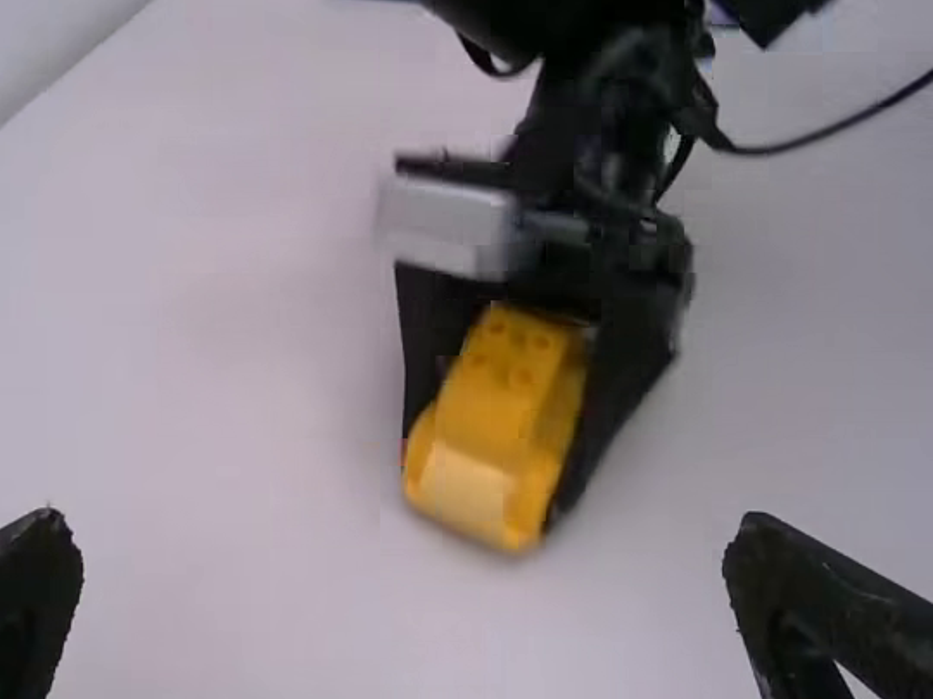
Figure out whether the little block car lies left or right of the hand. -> Right.
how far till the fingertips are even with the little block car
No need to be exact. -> About 131 mm.
